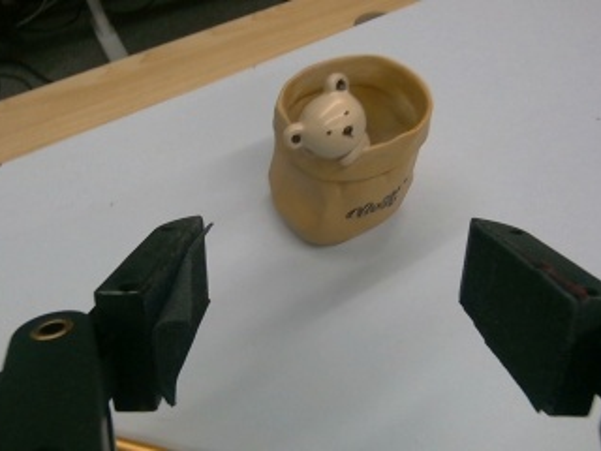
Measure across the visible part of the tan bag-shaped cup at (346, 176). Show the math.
Actual size ≈ 10.3 cm
Edges: (341, 242), (357, 56)
Apparent size = √((357 - 341)² + (242 - 56)²) = 187 px
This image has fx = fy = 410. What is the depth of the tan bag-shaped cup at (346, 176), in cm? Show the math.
Distance = focal length × actual size / apparent size = 410 × 10.3 / 187 = 22.6 cm
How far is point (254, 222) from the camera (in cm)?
25.8
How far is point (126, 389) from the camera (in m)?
0.07
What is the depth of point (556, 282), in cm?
7.1
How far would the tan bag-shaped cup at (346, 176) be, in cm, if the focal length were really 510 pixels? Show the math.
Distance = focal length × actual size / apparent size = 510 × 10.3 / 187 = 28.1 cm
